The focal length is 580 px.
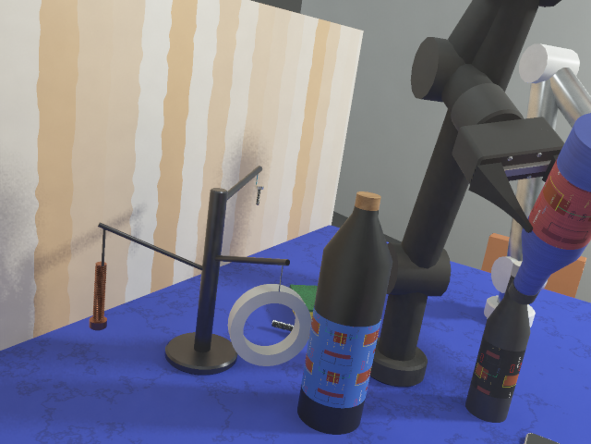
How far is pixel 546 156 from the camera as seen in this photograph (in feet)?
2.031

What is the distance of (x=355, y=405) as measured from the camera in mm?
746

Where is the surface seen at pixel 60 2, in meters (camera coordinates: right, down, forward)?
(-0.310, -0.290, 0.761)

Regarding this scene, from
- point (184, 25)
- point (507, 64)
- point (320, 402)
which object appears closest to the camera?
point (507, 64)

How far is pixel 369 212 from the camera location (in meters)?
0.694

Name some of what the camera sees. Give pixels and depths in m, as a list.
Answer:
- bottle [345, 321]: 0.703 m
- bolt [99, 299]: 0.818 m

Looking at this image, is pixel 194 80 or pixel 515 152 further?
pixel 194 80

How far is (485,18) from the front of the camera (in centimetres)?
67.0

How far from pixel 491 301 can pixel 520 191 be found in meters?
0.232

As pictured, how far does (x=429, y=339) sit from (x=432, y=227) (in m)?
0.329

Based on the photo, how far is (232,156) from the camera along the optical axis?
118.4 centimetres

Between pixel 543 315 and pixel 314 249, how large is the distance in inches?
21.59

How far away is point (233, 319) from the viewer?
2.434ft

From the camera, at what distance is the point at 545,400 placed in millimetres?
905

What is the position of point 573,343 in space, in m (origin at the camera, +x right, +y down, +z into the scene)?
(0.546, 0.238, 1.129)

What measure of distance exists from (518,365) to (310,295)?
400 mm

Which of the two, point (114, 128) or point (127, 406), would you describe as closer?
point (127, 406)

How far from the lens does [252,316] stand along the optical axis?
104.2 centimetres
